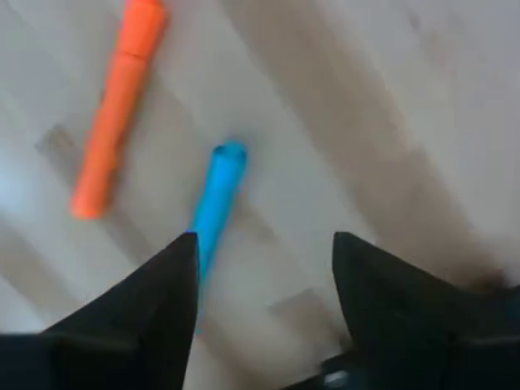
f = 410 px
With the blue marker located at (230, 155) as the goal, is the required motion of the orange marker located at (141, 26) to the left or to the right in the image? Format: JSON
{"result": "right"}

in the picture, is the orange marker located at (141, 26) down or up relative to the blue marker located at (230, 155)? Format: JSON
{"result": "up"}

